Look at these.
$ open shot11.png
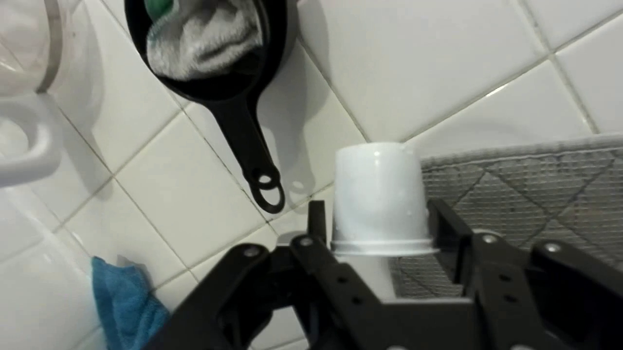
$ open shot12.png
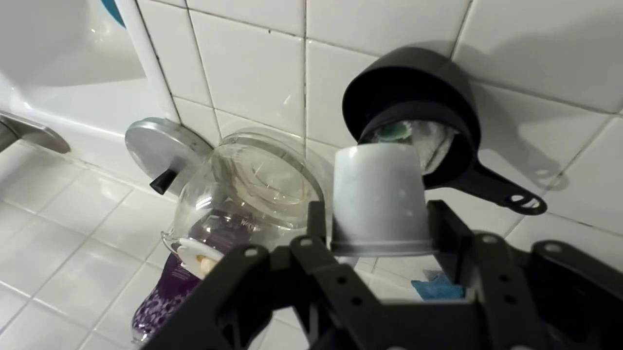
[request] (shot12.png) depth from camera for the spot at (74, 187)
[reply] ~26.4 in.
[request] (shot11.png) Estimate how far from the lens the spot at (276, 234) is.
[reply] ~11.7 in.
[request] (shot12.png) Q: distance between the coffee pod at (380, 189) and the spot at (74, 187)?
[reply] ~27.7 in.
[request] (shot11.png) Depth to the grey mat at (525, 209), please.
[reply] ~8.6 in.
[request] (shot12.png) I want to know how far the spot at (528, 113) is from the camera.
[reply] ~10.2 in.
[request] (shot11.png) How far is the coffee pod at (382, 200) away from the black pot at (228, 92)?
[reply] ~4.1 in.
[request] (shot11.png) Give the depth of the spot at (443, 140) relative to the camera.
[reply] ~9.0 in.
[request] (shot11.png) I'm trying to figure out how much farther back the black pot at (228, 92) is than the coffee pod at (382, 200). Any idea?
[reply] ~1.7 in.
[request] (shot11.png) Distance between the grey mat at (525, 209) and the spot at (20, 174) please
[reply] ~13.8 in.
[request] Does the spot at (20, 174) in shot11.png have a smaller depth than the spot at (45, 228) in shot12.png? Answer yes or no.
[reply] Yes.
